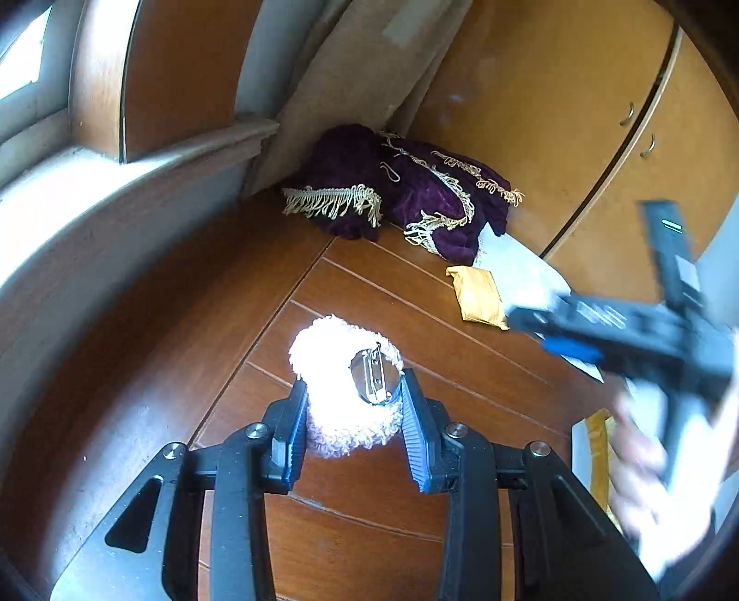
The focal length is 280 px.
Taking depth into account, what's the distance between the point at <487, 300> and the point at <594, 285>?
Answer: Approx. 0.500 metres
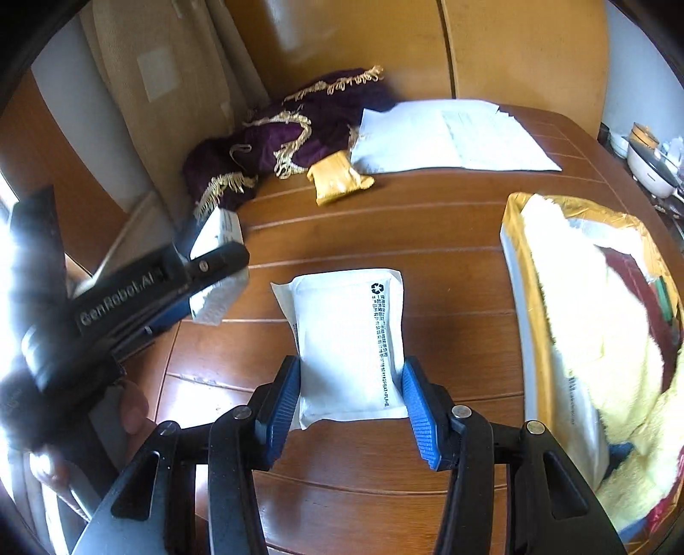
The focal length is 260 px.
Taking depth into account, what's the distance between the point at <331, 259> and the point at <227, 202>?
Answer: Approx. 0.202 metres
